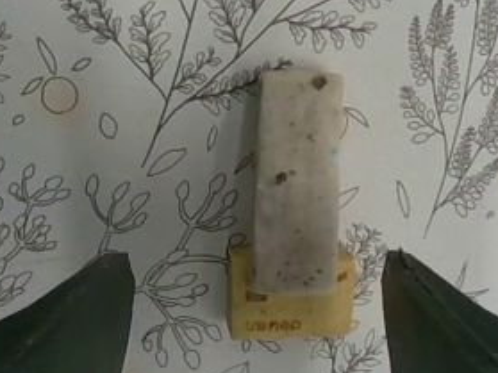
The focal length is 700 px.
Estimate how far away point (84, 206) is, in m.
0.180
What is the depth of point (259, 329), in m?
0.182
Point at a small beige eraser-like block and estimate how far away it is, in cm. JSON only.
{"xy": [302, 100], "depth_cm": 17.0}
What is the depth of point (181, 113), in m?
0.179
